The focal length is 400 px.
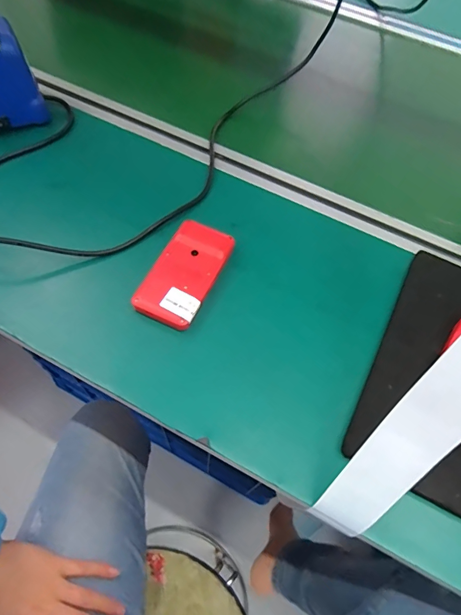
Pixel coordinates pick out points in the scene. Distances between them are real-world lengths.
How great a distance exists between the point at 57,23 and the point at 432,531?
1.478 metres

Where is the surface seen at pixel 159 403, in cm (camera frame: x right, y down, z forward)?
(-6.5, 8.9, 36.2)

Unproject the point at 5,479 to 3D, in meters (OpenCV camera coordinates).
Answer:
(-0.564, 0.435, 0.975)

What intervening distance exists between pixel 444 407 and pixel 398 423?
33 millimetres

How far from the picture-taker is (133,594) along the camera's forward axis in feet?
1.446

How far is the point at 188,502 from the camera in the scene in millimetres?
1001

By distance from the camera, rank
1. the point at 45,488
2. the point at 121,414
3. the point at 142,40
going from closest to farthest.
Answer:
the point at 45,488, the point at 121,414, the point at 142,40

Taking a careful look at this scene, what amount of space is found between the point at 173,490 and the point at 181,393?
76.6 centimetres

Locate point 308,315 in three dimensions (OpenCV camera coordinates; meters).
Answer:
(0.082, 0.009, 0.424)

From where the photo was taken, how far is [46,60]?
1230 mm

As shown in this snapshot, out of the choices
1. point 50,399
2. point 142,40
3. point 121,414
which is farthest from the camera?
point 142,40

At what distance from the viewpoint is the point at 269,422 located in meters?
0.356

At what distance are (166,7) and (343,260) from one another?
1.319 metres

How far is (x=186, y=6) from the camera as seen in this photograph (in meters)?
0.976

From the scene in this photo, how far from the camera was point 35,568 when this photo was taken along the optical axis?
403 millimetres

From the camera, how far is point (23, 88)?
1.610 feet

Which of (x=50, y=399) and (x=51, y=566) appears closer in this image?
(x=51, y=566)

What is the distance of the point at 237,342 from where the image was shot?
39.6cm

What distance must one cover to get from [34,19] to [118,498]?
1.187 metres

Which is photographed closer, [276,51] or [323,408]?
[323,408]

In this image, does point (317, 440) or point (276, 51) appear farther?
point (276, 51)

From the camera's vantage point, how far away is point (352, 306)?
0.432 m

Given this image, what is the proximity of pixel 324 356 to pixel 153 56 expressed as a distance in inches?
56.37
